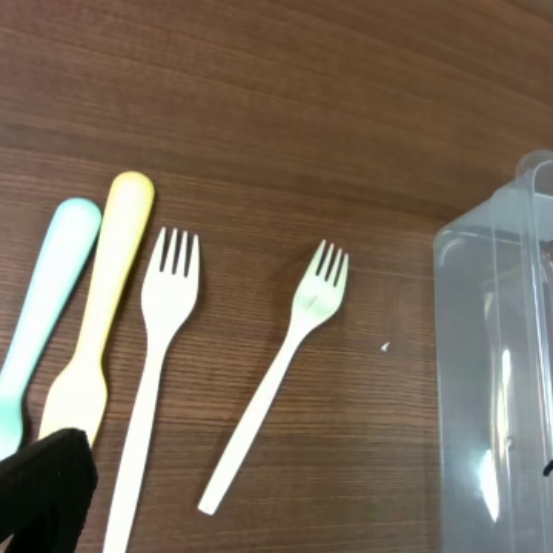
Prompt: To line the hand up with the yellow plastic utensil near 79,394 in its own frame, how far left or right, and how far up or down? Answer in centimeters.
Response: Left: 11.8 cm; down: 7.9 cm.

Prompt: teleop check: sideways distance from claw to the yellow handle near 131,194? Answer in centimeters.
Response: Left: 10.6 cm.

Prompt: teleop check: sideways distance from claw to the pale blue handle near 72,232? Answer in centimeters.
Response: Left: 12.9 cm.

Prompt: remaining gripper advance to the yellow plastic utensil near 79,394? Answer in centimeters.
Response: Approx. 11.4 cm.

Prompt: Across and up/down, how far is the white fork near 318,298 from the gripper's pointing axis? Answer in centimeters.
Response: Left: 0.7 cm; down: 6.5 cm.

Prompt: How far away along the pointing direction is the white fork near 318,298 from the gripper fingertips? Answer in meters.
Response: Approx. 0.182 m.

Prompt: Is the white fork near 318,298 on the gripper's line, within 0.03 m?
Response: No.

